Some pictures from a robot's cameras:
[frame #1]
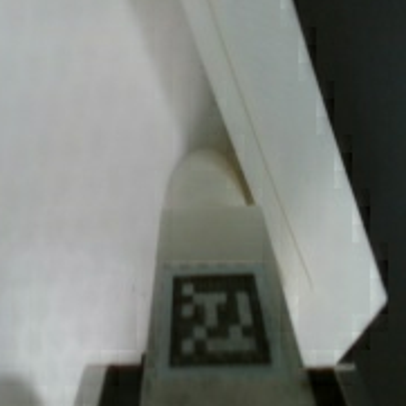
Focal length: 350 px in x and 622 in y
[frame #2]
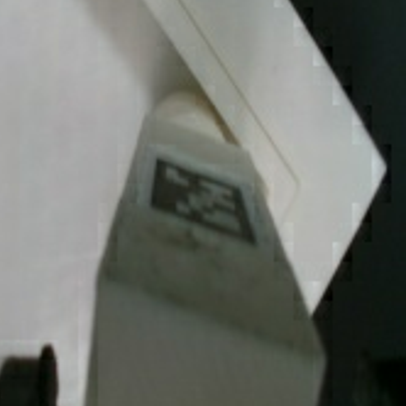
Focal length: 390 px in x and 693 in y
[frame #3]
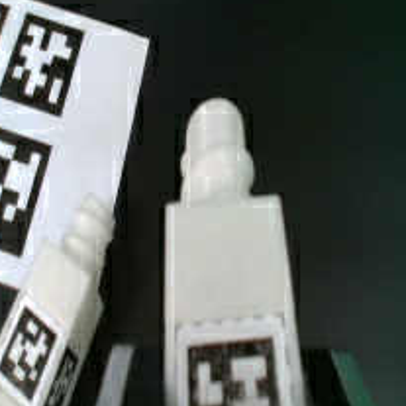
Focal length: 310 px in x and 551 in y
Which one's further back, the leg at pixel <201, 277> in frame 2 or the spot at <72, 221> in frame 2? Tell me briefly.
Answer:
The spot at <72, 221> in frame 2.
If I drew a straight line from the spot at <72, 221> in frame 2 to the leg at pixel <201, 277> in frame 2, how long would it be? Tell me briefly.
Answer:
It's about 4.0 inches.
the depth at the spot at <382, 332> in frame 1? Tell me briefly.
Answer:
Depth: 6.4 inches.
